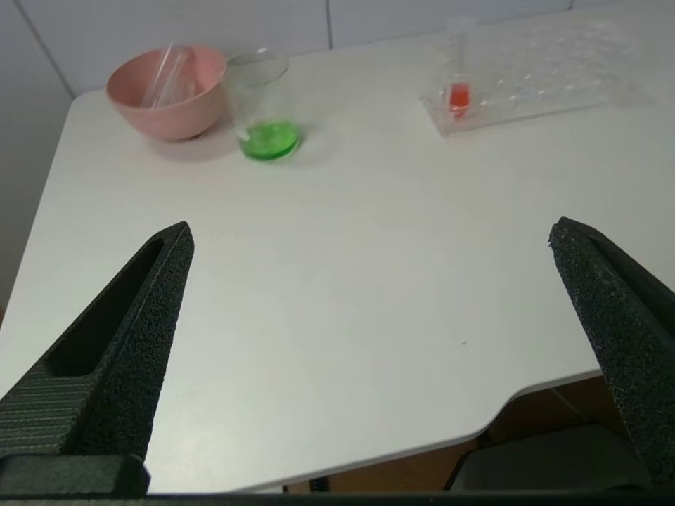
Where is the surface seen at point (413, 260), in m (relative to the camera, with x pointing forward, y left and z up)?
(0.443, -0.074, -0.007)

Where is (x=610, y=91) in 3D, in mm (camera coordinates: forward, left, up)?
(570, -348, 206)

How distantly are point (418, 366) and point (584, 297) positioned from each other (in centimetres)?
28.6

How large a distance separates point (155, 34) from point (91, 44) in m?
0.089

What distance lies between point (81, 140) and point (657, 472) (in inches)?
26.98

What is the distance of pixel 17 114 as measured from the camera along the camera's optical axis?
0.693 metres

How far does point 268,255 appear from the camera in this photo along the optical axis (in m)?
0.461

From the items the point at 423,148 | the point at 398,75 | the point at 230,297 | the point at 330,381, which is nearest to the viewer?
the point at 330,381

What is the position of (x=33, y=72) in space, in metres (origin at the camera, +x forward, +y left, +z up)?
(0.646, 0.438, 0.261)

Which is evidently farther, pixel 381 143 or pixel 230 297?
pixel 381 143

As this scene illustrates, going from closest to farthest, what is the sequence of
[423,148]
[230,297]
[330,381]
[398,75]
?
[330,381]
[230,297]
[423,148]
[398,75]

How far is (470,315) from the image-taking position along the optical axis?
0.402m

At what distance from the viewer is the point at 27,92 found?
0.667 metres

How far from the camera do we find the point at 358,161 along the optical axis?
1.752ft

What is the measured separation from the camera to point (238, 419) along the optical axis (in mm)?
364

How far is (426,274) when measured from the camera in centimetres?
43.2

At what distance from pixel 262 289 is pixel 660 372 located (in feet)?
1.249

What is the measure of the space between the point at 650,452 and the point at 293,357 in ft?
1.083

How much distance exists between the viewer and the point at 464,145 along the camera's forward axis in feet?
1.757

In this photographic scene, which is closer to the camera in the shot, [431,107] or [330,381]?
[330,381]

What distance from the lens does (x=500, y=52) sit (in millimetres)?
646

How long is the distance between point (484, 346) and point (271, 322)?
18.9 cm

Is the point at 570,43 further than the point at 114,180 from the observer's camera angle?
Yes
